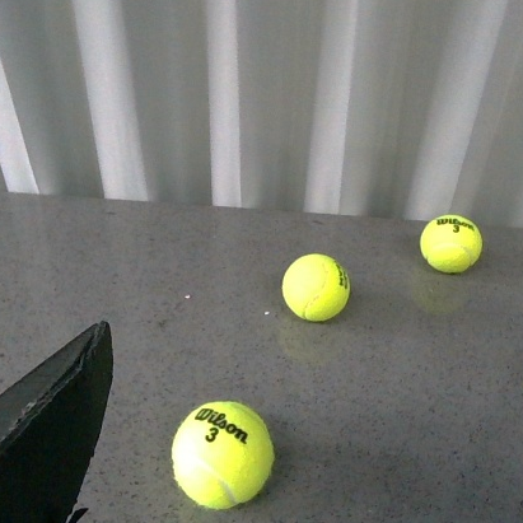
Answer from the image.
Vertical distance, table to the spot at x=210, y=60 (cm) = 20.4
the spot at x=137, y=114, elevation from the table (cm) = 13.0
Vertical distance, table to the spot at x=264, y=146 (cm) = 9.5
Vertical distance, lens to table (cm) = 33.9
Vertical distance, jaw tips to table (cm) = 26.9
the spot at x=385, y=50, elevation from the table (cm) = 22.8
